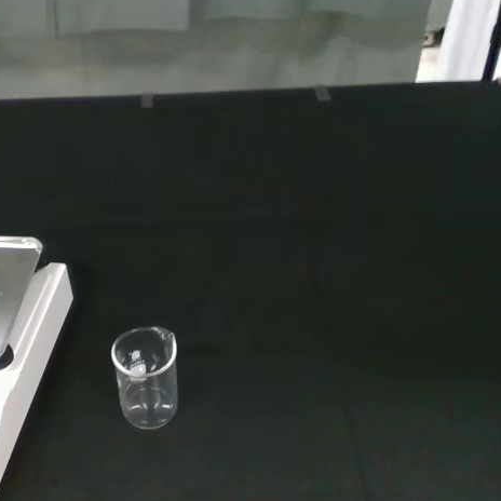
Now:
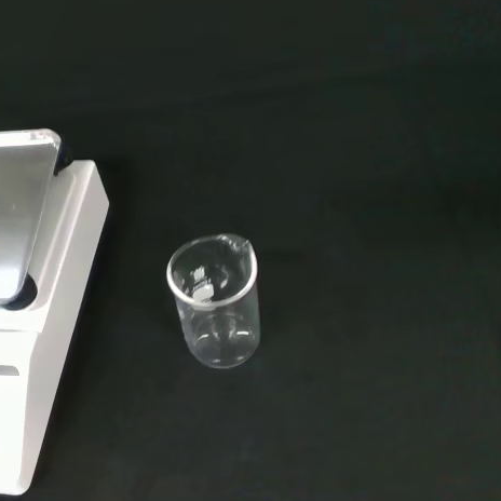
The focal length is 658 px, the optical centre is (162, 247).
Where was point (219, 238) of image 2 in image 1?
[152, 329]
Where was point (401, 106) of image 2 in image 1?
[299, 245]
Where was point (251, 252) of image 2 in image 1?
[173, 341]
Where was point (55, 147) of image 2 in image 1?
[37, 251]
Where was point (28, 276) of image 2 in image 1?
[8, 346]
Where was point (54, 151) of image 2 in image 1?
[36, 254]
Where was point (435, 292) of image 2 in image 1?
[307, 384]
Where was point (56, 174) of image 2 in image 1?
[36, 271]
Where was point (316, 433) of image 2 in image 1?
[210, 480]
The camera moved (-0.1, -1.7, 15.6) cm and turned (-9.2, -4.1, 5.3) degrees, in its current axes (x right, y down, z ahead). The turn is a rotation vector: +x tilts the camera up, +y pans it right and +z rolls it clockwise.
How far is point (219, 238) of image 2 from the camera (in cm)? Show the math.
In image 1: (152, 329)
Lens distortion: small
Without the rotation = (152, 329) rotated by (9.2, 4.1, -5.3) degrees = (202, 221)
Parallax in x = 202 - 219 = -17 px
Pixels from centre = 202 - 162 = 40 px
Depth = (focal length × move right - pixels from centre × move ahead) / parallax = (658 × (-0.1) - 40 × 15.6) / (-17) = (-65.8 - 624) / (-17) = -689.8 / (-17) = 40.6 cm
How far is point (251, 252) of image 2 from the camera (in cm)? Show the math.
In image 1: (173, 341)
Lens distortion: small
Without the rotation = (173, 341) rotated by (9.2, 4.1, -5.3) degrees = (224, 231)
Parallax in x = 224 - 251 = -27 px
Pixels from centre = 224 - 162 = 62 px
Depth = (focal length × move right - pixels from centre × move ahead) / parallax = (658 × (-0.1) - 62 × 15.6) / (-27) = (-65.8 - 967.2) / (-27) = -1033 / (-27) = 38.3 cm
